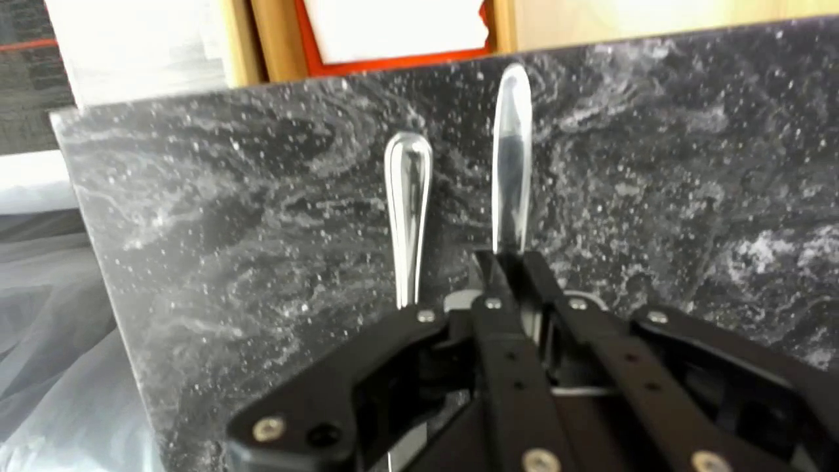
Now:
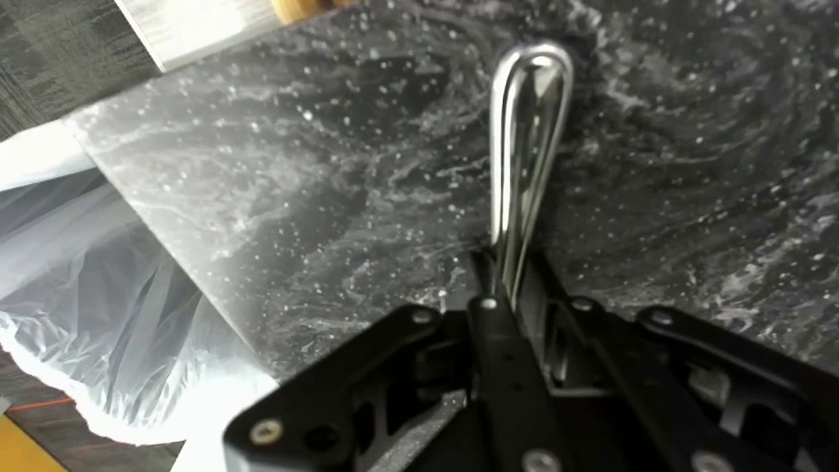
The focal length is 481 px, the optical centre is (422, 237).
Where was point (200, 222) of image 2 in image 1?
[127, 213]
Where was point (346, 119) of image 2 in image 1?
[261, 153]
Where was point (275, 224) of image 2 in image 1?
[187, 225]
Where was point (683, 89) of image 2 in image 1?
[473, 174]
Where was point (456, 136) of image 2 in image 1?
[333, 179]
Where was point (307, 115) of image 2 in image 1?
[235, 145]
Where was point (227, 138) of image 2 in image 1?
[173, 151]
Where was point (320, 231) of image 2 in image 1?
[221, 236]
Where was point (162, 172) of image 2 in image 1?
[113, 167]
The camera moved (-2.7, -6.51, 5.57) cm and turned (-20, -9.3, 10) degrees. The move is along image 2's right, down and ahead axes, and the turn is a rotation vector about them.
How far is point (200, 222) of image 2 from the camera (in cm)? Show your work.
Same point in image 1: (127, 213)
Lens distortion: small
With the camera's turn undone = (127, 213) rotated by (20, 9.3, -10) degrees = (198, 91)
Shift in y = 91 - 222 = -131 px
Pixels from centre = 91 - 237 = -146 px
Depth = (focal length * move down - pixels from centre * move ahead) / shift = (481 * (-6.51) - (-146) * 5.57) / (-131) = (-3131.31 - (-813.22)) / (-131) = -2318.09 / (-131) = 17.7 cm
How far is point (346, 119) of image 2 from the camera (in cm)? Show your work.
Same point in image 1: (261, 153)
Lens distortion: small
With the camera's turn undone = (261, 153) rotated by (20, 9.3, -10) degrees = (302, -4)
Shift in y = -4 - 119 = -123 px
Pixels from centre = -4 - 237 = -241 px
Depth = (focal length * move down - pixels from centre * move ahead) / shift = (481 * (-6.51) - (-241) * 5.57) / (-123) = (-3131.31 - (-1342.37)) / (-123) = -1788.94 / (-123) = 14.5 cm
